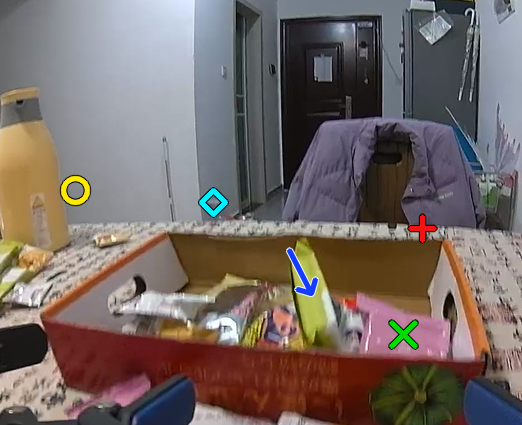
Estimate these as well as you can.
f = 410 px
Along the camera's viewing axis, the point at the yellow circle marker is 325.1 cm out.
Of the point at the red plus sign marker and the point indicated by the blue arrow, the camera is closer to the point indicated by the blue arrow.
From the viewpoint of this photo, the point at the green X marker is 26.1 cm away.
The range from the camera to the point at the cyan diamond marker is 321.1 cm.
